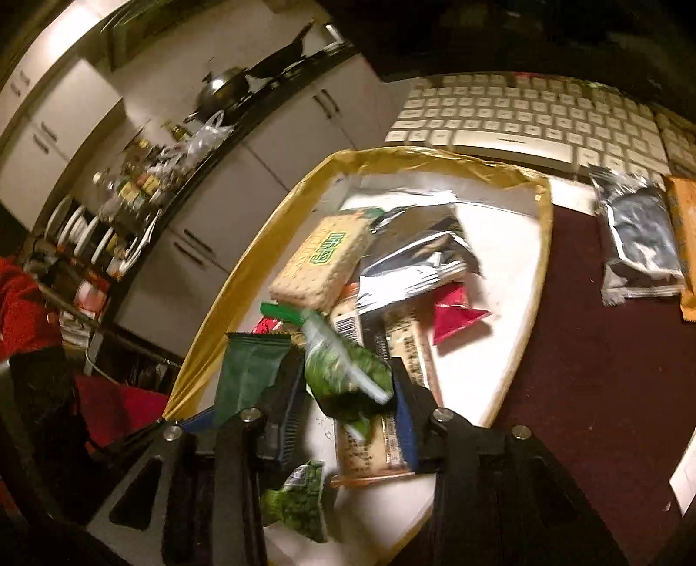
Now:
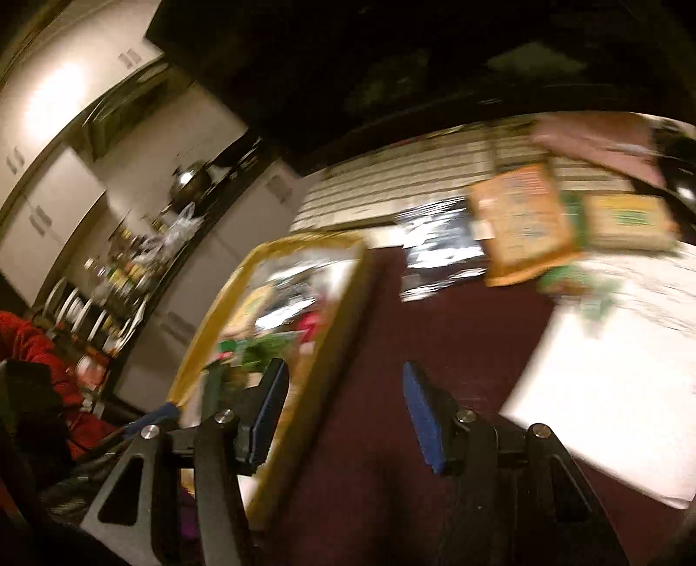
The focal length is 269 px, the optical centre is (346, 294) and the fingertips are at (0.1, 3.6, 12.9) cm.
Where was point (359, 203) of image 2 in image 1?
[500, 129]
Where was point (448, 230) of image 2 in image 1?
[646, 220]
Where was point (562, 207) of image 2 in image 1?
out of view
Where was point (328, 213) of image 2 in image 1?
[448, 129]
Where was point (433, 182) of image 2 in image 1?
[605, 141]
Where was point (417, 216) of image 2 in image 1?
[607, 183]
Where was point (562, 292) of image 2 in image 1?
out of view
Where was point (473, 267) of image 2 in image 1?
[675, 285]
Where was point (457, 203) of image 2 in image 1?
[651, 188]
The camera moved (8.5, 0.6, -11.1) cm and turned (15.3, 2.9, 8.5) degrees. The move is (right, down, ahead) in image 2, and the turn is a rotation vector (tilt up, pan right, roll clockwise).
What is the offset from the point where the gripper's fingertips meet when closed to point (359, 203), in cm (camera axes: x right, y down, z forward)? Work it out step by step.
In image 1: (500, 129)
Lens distortion: too large to triangulate
Depth ≈ 31.1 cm
Right of the camera ≈ 1.6 cm
Down from the camera ≈ -11.0 cm
From the fingertips = (right, down, depth) - fingertips = (1.6, -11.0, 31.1) - (0.1, 3.6, 12.9) = (1.5, -14.6, 18.2) cm
Would the fingertips close on that exact spot? no
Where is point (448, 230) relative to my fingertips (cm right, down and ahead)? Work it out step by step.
In image 1: (646, 220)
Lens distortion: too large to triangulate
Depth ≈ 20.6 cm
Right of the camera ≈ 8.5 cm
Down from the camera ≈ -5.3 cm
From the fingertips = (right, down, depth) - fingertips = (8.5, -5.3, 20.6) - (0.1, 3.6, 12.9) = (8.4, -8.9, 7.7) cm
Would the fingertips close on that exact spot? no
